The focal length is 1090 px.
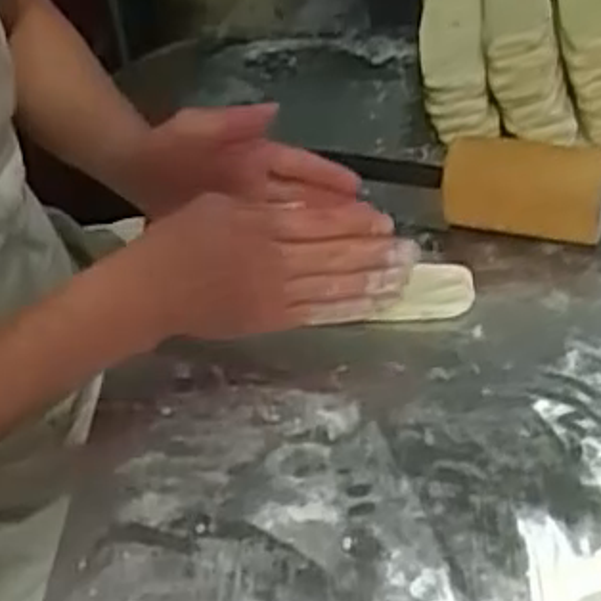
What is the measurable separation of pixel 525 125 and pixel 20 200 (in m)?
0.420

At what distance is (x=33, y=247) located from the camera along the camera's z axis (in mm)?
900

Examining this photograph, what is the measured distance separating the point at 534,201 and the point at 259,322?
0.236 meters

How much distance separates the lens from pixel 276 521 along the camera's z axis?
2.176 ft

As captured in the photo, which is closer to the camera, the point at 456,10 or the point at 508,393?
the point at 508,393

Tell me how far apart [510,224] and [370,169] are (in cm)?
12.3

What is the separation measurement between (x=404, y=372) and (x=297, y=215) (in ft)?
0.432

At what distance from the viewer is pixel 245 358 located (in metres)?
0.798

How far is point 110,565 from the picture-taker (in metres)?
0.651

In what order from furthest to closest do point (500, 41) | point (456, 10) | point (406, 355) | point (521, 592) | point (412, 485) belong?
point (456, 10)
point (500, 41)
point (406, 355)
point (412, 485)
point (521, 592)

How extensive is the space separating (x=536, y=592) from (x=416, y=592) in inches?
2.68

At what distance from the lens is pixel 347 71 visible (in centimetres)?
107.6

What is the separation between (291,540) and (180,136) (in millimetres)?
327

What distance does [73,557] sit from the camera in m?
0.667

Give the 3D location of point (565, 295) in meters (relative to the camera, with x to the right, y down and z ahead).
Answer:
(0.191, -0.003, 0.780)

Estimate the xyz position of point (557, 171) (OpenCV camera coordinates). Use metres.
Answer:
(0.189, -0.095, 0.801)

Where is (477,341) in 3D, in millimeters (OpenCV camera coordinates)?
(124, 29, 761)

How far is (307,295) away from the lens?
727mm

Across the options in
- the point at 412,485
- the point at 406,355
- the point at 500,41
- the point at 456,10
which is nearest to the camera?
the point at 412,485

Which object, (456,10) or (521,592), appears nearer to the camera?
(521,592)

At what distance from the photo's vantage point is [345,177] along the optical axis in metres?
0.838

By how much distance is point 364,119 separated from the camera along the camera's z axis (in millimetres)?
1010

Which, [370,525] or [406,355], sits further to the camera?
[406,355]
